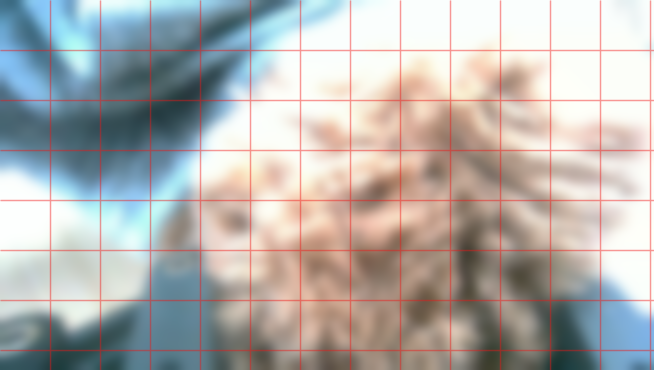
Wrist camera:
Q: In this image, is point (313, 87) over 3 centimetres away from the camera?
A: Yes.
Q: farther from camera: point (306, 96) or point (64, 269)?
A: Point (64, 269).
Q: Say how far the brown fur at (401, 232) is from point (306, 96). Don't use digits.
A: Three centimetres.
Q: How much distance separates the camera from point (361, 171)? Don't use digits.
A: Six centimetres.
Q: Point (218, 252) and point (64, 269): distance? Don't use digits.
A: Fifteen centimetres.
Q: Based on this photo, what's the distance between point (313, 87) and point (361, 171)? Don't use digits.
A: Two centimetres.
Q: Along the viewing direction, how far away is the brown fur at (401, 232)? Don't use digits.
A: Six centimetres.
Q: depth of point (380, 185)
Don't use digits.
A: Six centimetres.
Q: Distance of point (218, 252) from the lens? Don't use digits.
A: Seven centimetres.
